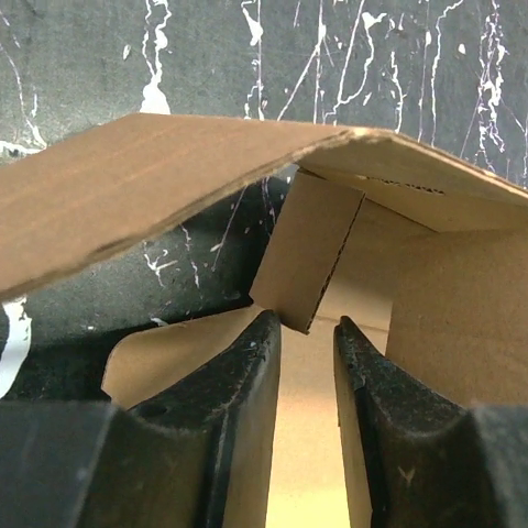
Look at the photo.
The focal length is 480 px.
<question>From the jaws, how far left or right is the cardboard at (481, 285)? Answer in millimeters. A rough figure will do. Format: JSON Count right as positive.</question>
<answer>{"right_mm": 50}</answer>
